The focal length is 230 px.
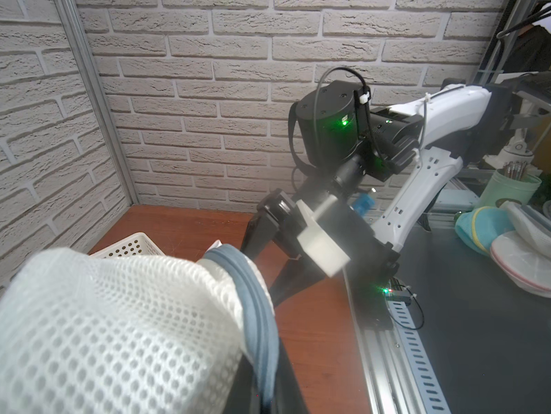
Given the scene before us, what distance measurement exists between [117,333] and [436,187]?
0.518 metres

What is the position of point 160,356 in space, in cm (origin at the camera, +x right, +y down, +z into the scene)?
(-3.9, 4.7, 7.6)

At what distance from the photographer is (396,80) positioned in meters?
0.604

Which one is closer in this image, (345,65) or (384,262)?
(384,262)

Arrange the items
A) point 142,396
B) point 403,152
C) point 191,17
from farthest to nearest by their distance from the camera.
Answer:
point 191,17 > point 403,152 > point 142,396

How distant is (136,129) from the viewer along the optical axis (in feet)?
2.345

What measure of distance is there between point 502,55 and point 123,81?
0.938 metres

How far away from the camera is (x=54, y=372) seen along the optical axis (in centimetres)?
6.4

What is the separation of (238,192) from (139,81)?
411 mm

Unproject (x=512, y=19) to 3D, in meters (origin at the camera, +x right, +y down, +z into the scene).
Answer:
(0.494, -0.367, 0.523)

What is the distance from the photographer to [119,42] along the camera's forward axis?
1.962 feet

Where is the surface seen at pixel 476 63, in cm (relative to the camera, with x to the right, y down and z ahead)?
(47.4, -31.6, 58.1)

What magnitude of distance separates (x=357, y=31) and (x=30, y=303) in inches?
27.06

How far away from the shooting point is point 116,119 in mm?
704

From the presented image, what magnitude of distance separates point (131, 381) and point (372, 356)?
49.2 cm

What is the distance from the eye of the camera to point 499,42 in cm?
54.1

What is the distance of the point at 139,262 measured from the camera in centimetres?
9.4

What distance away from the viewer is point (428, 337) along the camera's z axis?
1.572 ft

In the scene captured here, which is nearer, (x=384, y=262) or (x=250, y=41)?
(x=384, y=262)

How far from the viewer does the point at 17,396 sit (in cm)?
5.9

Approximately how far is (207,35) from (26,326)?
26.46 inches

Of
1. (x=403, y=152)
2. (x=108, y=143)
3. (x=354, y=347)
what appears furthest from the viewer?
(x=108, y=143)

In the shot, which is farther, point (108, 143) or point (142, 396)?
point (108, 143)
